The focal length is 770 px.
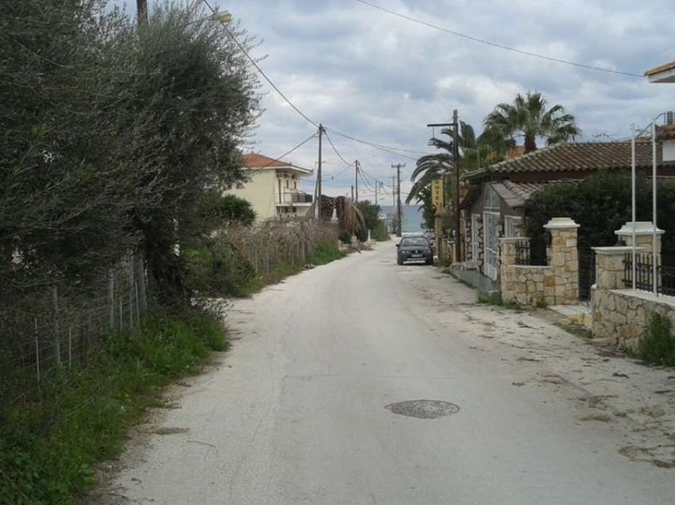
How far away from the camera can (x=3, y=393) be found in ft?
18.1

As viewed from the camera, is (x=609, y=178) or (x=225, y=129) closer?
(x=225, y=129)

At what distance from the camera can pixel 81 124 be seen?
5.18 m

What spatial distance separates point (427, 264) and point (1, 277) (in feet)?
123

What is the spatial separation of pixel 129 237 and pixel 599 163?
64.4 ft

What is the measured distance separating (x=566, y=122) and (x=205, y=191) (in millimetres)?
27508

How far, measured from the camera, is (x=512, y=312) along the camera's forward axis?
17072 mm

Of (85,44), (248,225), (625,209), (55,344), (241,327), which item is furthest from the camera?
(248,225)

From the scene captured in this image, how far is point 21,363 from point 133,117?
275 cm

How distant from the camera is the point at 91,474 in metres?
5.65

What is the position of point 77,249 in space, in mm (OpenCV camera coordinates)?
(-1866, -25, 5534)

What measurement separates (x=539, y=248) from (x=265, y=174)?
52802mm

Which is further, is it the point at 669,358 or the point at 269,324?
the point at 269,324

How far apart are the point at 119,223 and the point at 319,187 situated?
49.3m

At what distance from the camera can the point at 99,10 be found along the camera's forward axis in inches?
246

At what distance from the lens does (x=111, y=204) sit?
5529mm

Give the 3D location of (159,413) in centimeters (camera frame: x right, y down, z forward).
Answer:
(-182, 165, 788)

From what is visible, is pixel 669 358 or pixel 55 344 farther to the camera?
pixel 669 358

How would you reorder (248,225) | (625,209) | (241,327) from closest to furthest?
(241,327), (625,209), (248,225)

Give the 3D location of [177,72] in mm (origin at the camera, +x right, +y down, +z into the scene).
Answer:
(-2201, -2473, 10564)

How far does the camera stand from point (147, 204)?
885 centimetres

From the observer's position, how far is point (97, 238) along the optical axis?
18.7 ft

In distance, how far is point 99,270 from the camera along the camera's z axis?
245 inches
